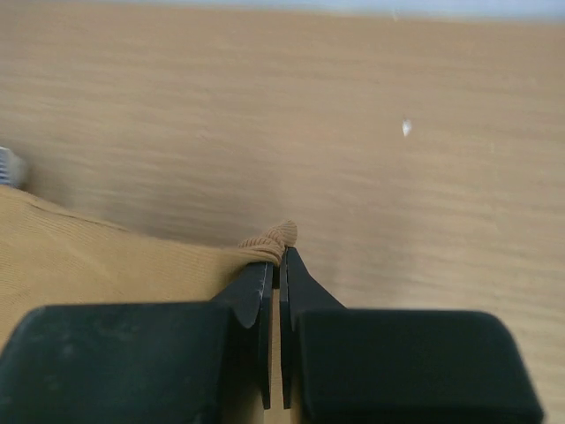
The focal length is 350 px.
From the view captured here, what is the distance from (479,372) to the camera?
31 millimetres

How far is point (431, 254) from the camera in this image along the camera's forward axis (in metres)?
0.43

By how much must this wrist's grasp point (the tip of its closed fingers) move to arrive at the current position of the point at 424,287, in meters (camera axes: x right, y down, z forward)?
(0.177, 0.076, 0.278)

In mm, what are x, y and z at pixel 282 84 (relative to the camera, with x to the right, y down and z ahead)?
(-1, -192, 521)

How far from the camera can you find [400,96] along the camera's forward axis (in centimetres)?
49.3

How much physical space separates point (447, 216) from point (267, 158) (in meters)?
0.25

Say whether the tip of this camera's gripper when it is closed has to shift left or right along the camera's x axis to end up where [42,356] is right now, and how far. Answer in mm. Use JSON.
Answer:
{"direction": "left", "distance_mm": 19}

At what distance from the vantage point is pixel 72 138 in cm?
54.2

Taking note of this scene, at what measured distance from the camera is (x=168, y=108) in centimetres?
53.5

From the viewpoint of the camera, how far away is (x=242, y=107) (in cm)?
51.9

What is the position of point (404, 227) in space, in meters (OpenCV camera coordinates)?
(0.157, 0.021, 0.448)

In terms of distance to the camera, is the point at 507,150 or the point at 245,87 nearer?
the point at 507,150

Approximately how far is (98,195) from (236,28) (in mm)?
340

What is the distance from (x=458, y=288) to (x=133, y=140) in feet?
1.64

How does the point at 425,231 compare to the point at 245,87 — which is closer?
the point at 425,231

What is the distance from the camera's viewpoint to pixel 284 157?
1.612 ft

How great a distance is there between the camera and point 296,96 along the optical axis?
513 mm

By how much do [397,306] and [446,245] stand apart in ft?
0.33

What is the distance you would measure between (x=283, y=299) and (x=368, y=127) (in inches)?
17.34

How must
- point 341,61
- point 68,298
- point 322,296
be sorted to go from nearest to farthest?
1. point 322,296
2. point 68,298
3. point 341,61

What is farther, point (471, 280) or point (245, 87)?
point (245, 87)

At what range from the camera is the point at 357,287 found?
437mm

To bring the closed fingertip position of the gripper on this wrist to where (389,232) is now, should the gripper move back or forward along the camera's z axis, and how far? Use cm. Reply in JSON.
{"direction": "forward", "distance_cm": 29.9}

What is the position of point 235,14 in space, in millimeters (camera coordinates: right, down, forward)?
(-80, -323, 563)

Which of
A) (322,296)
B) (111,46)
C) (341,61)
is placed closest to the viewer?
(322,296)

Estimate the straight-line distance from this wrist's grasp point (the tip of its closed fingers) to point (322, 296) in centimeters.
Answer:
6.0

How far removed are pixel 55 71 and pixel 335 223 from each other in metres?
0.54
